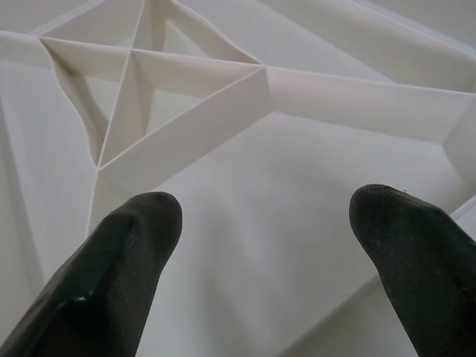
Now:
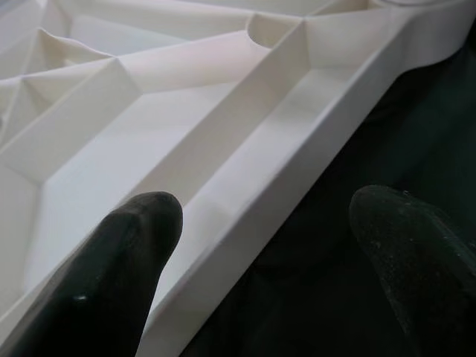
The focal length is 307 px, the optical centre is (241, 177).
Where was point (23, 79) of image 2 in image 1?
[132, 53]
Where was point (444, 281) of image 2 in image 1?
on the gripper
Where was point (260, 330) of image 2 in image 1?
out of view
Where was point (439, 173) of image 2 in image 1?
out of view
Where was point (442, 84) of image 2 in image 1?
out of view
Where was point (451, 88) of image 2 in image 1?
out of view
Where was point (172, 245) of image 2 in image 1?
on the gripper
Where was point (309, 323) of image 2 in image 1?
out of view
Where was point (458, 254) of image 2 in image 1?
on the gripper
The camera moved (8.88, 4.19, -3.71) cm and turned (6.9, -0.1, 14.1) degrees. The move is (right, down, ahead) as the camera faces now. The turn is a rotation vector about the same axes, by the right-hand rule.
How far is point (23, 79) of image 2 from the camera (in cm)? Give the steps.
In image 1: (132, 53)
Lens distortion: small
With the camera's turn undone = (132, 53) rotated by (-6.9, 0.1, -14.1) degrees = (115, 123)
Disparity in x = 115 - 23 = 92 px
Pixels from centre = 115 - 241 = -126 px
Depth = (focal length * move right - pixels from centre * move ahead) / disparity = (307 * 8.88 - (-126) * (-3.71)) / 92 = (2726.16 - 467.46) / 92 = 2258.7 / 92 = 24.6 cm
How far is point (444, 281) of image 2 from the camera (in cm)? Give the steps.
In image 1: it moves with the camera, so can't triangulate
Depth by eye: about 6.1 cm
